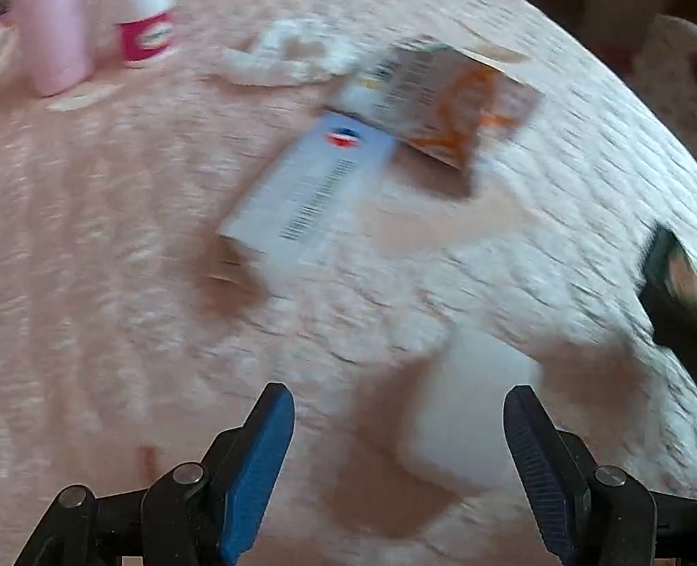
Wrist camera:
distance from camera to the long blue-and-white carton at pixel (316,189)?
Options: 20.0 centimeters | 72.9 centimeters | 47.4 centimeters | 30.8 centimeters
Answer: 20.0 centimeters
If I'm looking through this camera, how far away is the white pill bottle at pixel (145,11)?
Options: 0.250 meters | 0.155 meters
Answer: 0.250 meters
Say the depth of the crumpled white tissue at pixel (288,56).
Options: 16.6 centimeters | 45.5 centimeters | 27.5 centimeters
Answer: 27.5 centimeters
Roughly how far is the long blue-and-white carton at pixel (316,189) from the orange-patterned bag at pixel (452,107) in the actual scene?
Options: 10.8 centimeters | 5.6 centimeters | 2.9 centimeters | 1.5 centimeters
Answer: 10.8 centimeters
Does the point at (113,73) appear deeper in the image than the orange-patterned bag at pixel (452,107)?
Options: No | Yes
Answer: Yes
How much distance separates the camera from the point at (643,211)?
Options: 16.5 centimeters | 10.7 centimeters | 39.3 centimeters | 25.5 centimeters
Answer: 25.5 centimeters
